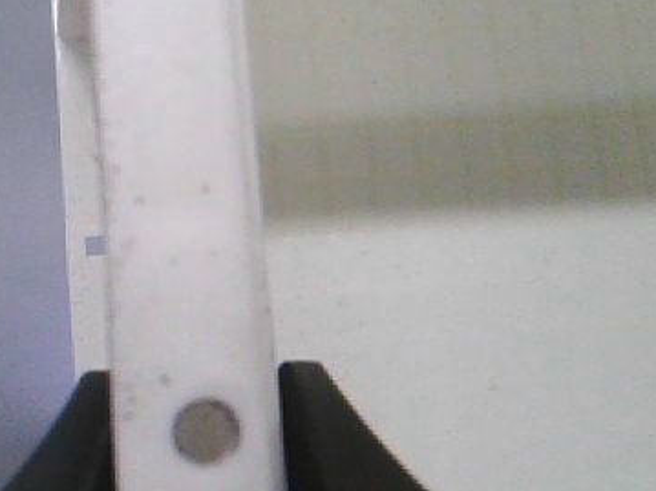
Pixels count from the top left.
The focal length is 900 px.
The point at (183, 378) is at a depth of 8.7 cm.
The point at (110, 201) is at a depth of 8.8 cm.
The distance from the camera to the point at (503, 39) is 34.1 cm.
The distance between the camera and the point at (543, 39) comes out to 34.5 cm.
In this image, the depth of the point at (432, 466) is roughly 29.7 cm.
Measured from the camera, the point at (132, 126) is 8.9 cm away.
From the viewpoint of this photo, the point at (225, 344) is 8.7 cm away.
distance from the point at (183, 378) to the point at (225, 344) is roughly 0.5 cm
